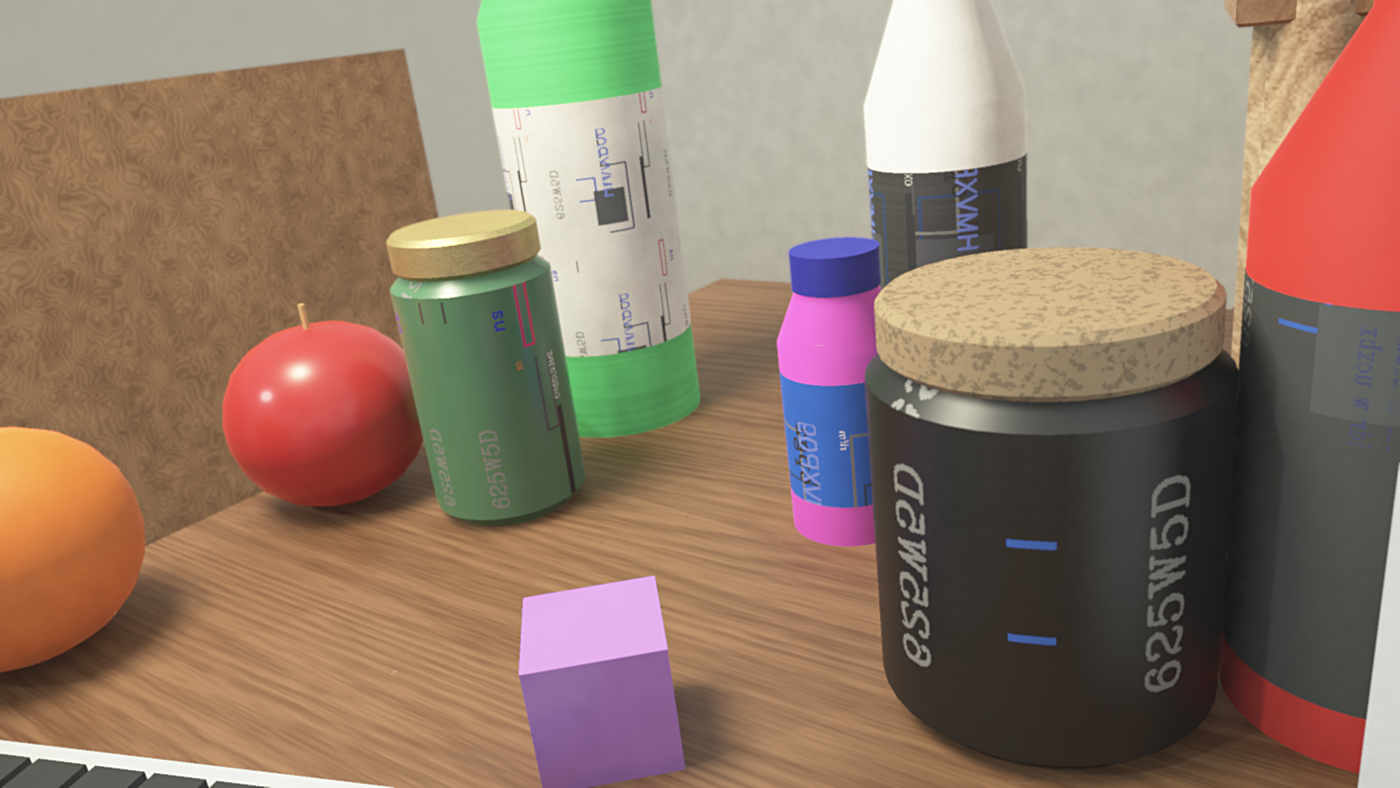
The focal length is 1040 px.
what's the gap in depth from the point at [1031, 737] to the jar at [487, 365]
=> I'd say 13.8 cm.
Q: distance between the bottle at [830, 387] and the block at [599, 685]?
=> Estimated: 13.3 cm.
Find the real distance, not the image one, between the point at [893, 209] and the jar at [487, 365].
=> Around 16.3 cm, point to point.
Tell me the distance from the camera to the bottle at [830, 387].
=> It's 34.1 cm away.
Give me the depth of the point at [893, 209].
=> 39.3 cm.
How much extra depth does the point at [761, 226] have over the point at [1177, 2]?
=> Roughly 105.8 cm farther from the camera.
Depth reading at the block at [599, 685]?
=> Close to 25.3 cm.
